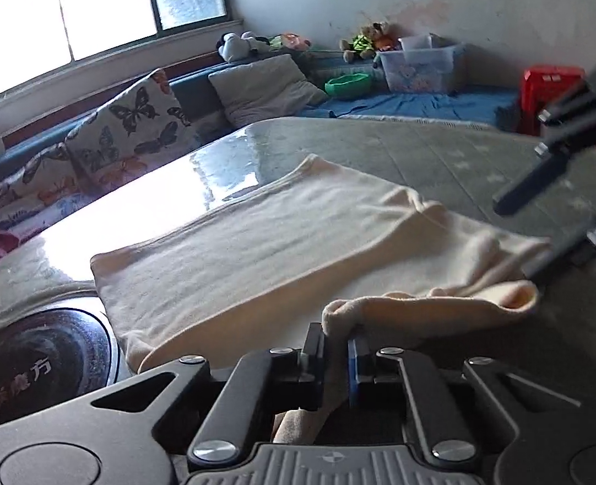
Does the table near (x=471, y=160) appear deeper in the image than the point at (x=218, y=26)?
no

For this photo, is the point at (x=50, y=211) or the point at (x=9, y=121) closer to the camera?
point at (x=50, y=211)

The point at (x=23, y=234) and the point at (x=109, y=179): which of them is farther from the lens?
point at (x=109, y=179)

What's the camera depth reading for the point at (x=334, y=52) (centimetres)?
246

How far does the camera sit from the point at (x=406, y=61) (centimetres)?
194

